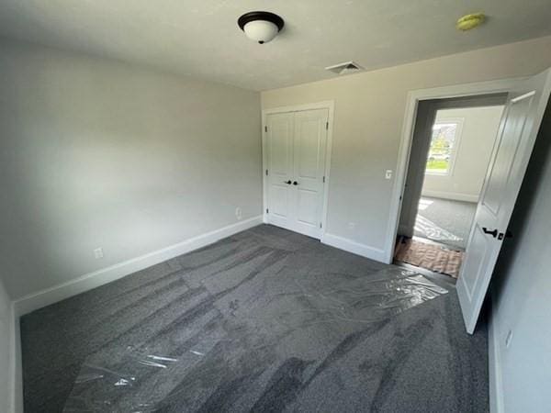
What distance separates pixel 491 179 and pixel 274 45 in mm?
2316

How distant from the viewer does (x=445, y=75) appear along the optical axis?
6.95 feet

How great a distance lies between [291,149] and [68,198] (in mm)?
2844

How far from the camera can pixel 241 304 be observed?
213 cm

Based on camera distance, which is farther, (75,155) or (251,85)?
(251,85)

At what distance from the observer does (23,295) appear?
1985 mm

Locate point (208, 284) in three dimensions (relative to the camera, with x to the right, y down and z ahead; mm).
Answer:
(-760, 874, 2432)

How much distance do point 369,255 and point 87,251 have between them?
3.37 m

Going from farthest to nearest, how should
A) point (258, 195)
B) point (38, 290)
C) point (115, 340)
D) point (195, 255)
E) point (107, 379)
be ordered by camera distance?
point (258, 195) > point (195, 255) > point (38, 290) > point (115, 340) > point (107, 379)

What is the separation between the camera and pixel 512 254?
1770 millimetres

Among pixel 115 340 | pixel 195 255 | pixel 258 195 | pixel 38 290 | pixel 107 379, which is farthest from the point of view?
pixel 258 195

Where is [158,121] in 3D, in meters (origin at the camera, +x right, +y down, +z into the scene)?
(-1.39, -1.01, 2.55)

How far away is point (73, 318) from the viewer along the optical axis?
1.95 metres

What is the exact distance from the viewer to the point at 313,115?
317cm

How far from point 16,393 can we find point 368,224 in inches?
133

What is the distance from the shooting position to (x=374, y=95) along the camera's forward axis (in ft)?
8.43

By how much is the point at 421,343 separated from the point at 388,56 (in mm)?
2571

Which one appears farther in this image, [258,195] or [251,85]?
[258,195]

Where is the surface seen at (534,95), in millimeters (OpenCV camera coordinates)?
(1738, -744, 1451)

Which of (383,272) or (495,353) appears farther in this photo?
(383,272)

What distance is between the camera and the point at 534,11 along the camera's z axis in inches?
52.6

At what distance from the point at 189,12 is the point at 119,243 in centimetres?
238

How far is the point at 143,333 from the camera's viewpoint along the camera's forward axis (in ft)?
5.91
